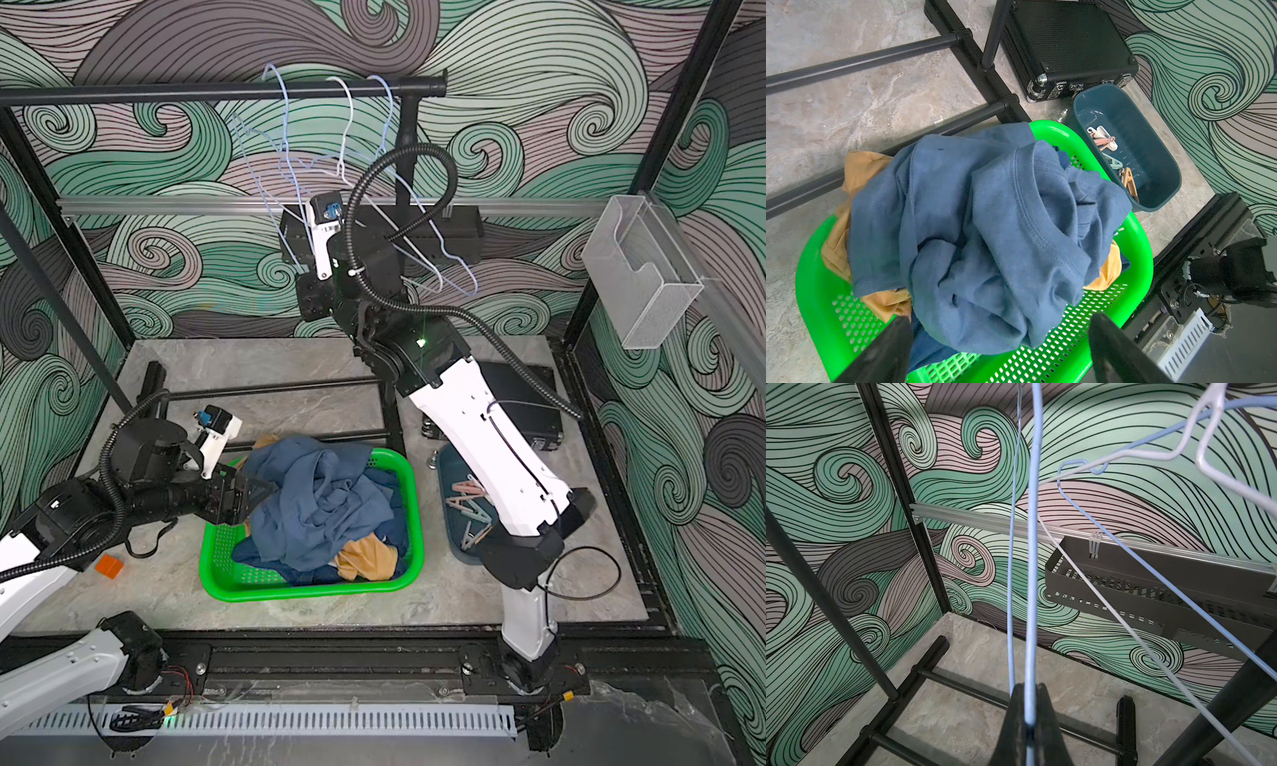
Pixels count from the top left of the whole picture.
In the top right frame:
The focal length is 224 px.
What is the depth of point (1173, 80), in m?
0.61
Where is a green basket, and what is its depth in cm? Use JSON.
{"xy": [812, 268], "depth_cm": 20.3}
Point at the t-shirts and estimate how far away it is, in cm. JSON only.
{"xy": [978, 215], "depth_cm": 19.2}
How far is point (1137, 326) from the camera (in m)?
0.38
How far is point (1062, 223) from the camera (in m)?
0.19
